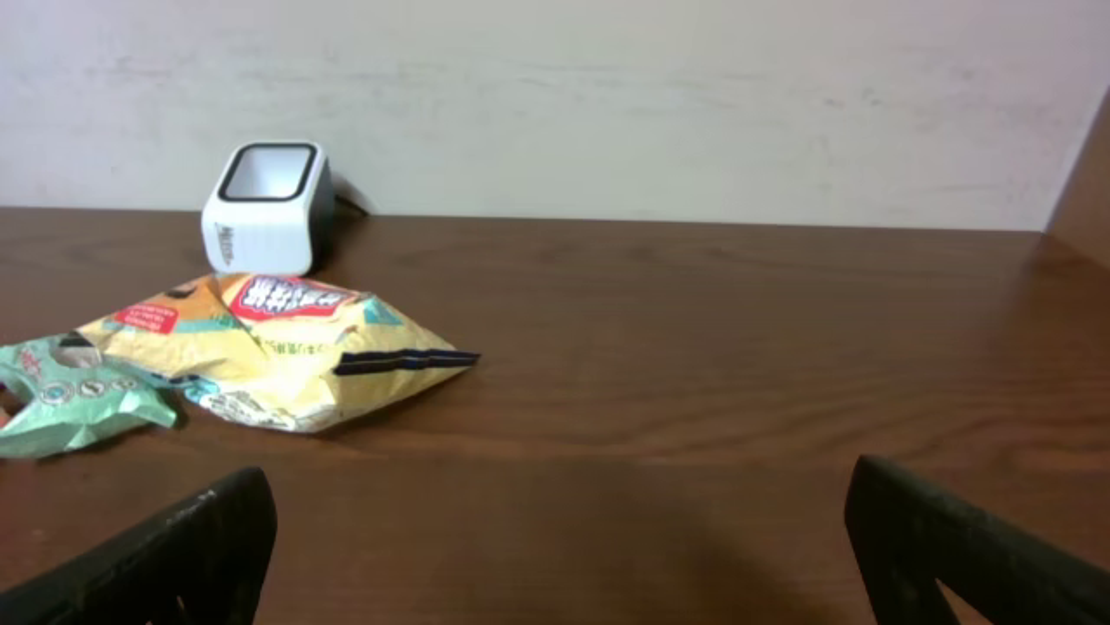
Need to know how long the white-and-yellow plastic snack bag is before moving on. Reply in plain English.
The object referred to as the white-and-yellow plastic snack bag is roughly 0.222 m long.
